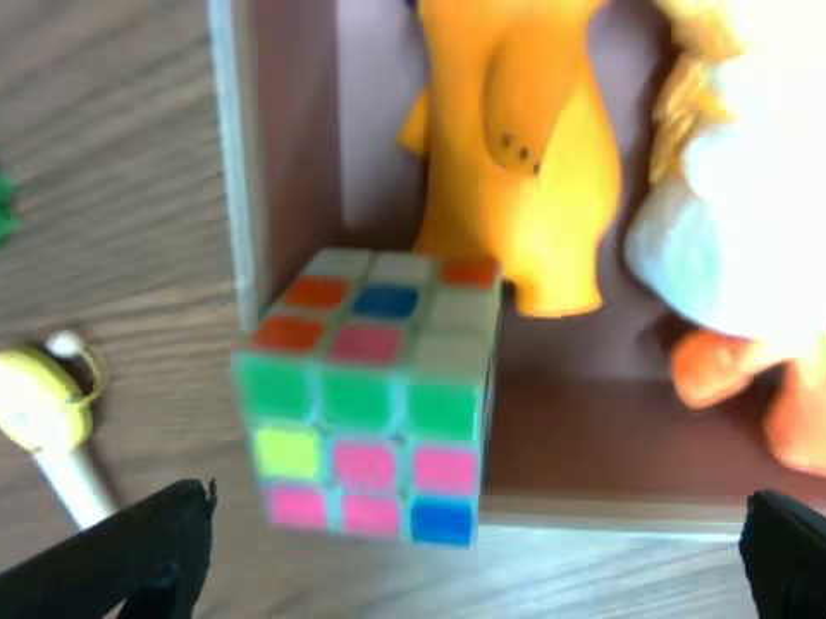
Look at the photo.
Left or right of the gripper: the box at pixel <610, 463>?
A. left
B. right
B

Determine if the colour puzzle cube at pixel <362, 367> is positioned left of the end effector.
A. Yes
B. No
A

Along the gripper's pointing direction, would the box at pixel <610, 463> lie beyond a 4 cm advance?
A. No
B. Yes
B

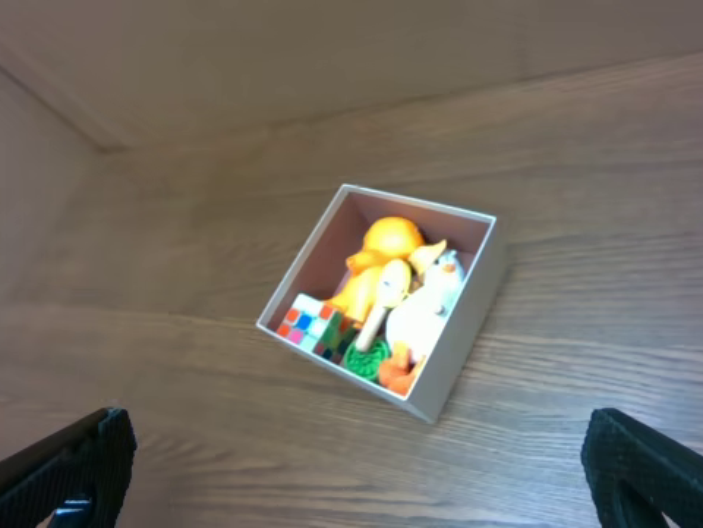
Left or right of the gripper: the colour-sticker puzzle cube at pixel <315, 327>?
A. left
B. right
A

Determine if the orange toy at pixel <396, 376> is positioned left of the end effector.
A. Yes
B. No
B

Along the gripper's pointing direction, would the colour-sticker puzzle cube at pixel <315, 327> lie beyond a 60 cm advance?
A. Yes
B. No
B

